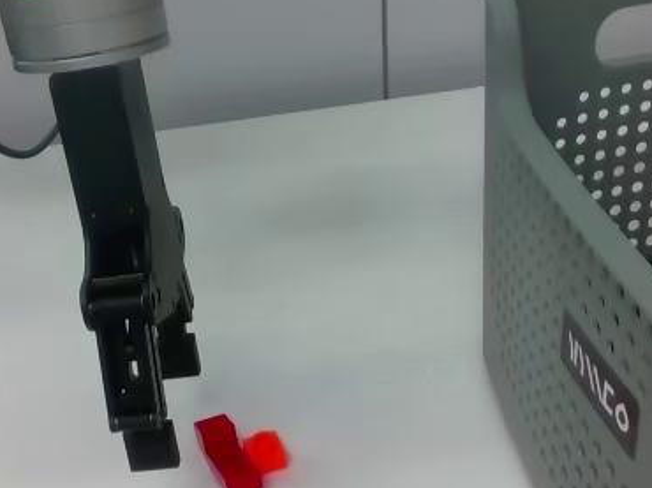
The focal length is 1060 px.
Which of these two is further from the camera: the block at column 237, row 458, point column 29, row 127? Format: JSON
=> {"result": "point column 29, row 127"}
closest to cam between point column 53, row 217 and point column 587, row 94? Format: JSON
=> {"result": "point column 587, row 94"}
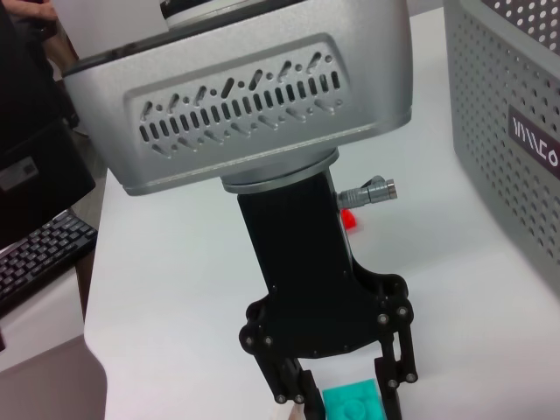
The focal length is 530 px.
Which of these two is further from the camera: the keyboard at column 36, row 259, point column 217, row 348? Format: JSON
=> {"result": "keyboard at column 36, row 259"}
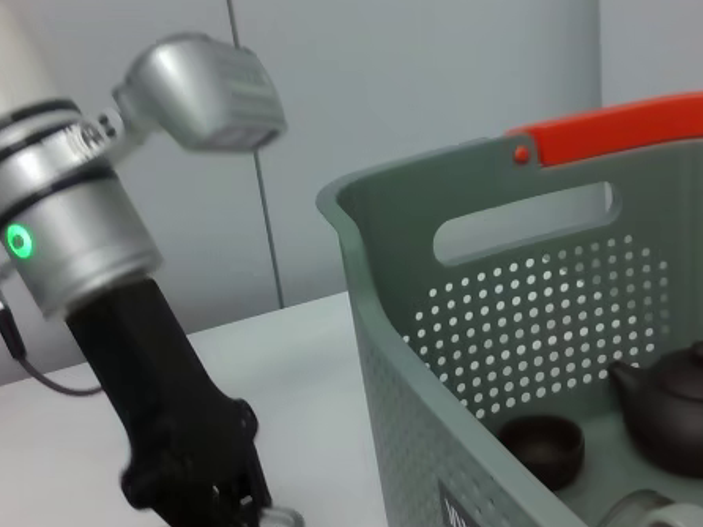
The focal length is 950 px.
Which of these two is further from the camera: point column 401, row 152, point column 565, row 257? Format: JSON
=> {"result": "point column 401, row 152"}
